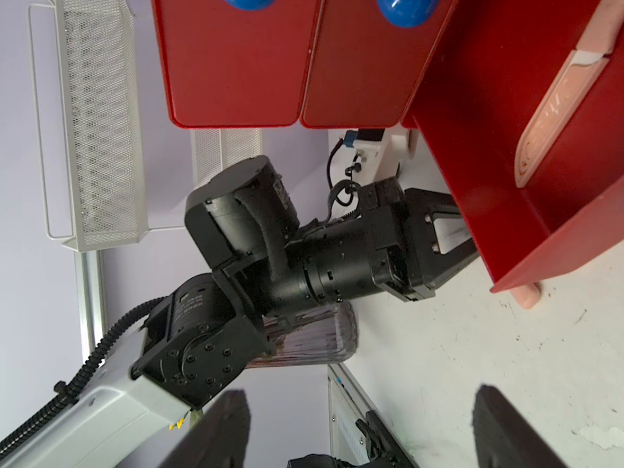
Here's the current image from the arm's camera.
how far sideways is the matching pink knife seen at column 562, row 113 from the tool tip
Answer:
Right: 12.2 centimeters
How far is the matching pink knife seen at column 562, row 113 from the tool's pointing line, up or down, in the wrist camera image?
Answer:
Up: 3.8 centimeters
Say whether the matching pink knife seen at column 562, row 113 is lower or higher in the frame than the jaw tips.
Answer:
Higher
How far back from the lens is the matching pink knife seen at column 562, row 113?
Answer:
21.2 centimeters
